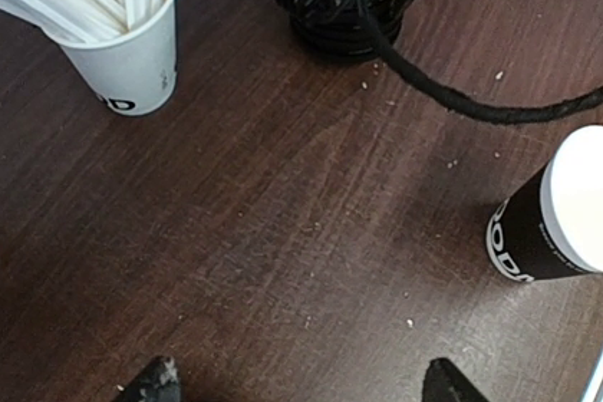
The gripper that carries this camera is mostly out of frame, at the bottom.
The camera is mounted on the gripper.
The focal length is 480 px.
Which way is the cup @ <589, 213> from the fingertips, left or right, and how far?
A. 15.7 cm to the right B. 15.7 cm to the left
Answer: A
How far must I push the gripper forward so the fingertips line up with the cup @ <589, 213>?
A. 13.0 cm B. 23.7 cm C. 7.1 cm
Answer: A
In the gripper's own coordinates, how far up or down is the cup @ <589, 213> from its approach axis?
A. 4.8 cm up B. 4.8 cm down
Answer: B
